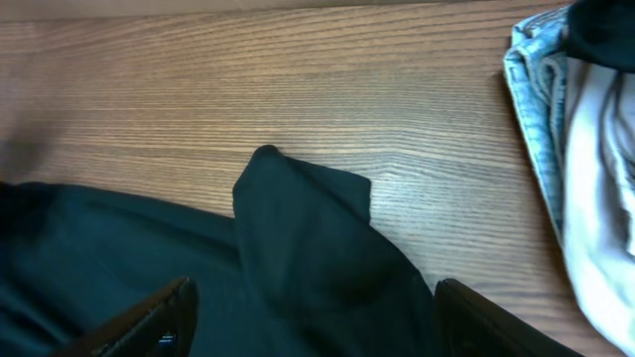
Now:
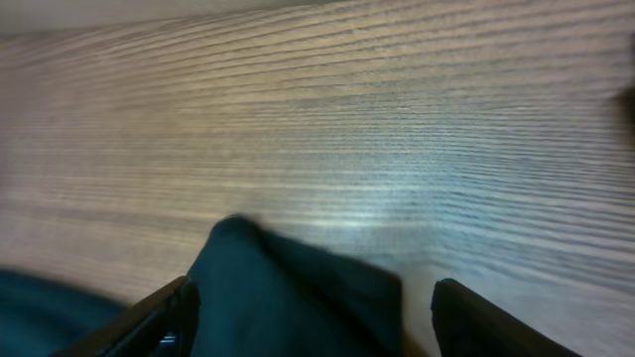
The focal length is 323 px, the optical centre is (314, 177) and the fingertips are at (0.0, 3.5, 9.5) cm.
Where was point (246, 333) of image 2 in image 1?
[277, 213]
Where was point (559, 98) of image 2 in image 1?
[465, 75]
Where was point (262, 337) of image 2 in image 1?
[287, 214]
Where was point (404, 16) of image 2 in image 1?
[376, 19]
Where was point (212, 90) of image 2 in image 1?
[244, 66]
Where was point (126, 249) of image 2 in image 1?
[185, 175]
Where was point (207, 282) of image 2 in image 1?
[252, 186]
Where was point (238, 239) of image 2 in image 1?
[272, 159]
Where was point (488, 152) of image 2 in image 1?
[424, 107]
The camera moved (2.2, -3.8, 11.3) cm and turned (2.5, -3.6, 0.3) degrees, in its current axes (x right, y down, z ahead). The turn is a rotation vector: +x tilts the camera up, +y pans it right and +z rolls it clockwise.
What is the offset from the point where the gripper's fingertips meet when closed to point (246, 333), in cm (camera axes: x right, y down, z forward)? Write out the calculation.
In image 1: (277, 213)
Lens distortion: small
Corrected for the turn = (277, 213) rotated by (-2.5, 3.6, -0.3) degrees = (298, 227)
Disparity in y = 227 - 333 = -106 px
Pixels from centre = 227 - 177 = 50 px
Depth = (focal length × move down - pixels from centre × move ahead) / disparity = (323 × (-3.8) - 50 × 11.3) / (-106) = (-1227.4 - 565) / (-106) = -1792.4 / (-106) = 16.9 cm
Right of the camera = (x - centre x) × depth / focal length = (246 - 314) × 16.9 / 323 = -3.6 cm
Down from the camera = (y - centre y) × depth / focal length = (333 - 177) × 16.9 / 323 = 8.2 cm
From the fingertips = (right, down, depth) - fingertips = (-3.6, 8.2, 16.9) - (0.0, 3.5, 9.5) = (-3.6, 4.7, 7.4) cm
Between the fingers? no
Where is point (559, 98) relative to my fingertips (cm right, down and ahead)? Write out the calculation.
In image 1: (465, 75)
Lens distortion: small
Corrected for the turn = (465, 75) rotated by (-2.5, 3.6, -0.3) degrees = (488, 86)
Disparity in x = 488 - 559 = -71 px
Pixels from centre = 488 - 314 = 174 px
Depth = (focal length × move right - pixels from centre × move ahead) / disparity = (323 × 2.2 - 174 × 11.3) / (-71) = (710.6 - 1966.2) / (-71) = -1255.6 / (-71) = 17.7 cm
Right of the camera ≈ 13.6 cm
Down from the camera ≈ -4.4 cm
From the fingertips = (right, down, depth) - fingertips = (13.6, -4.4, 17.7) - (0.0, 3.5, 9.5) = (13.6, -7.9, 8.2) cm
Between the fingers? no
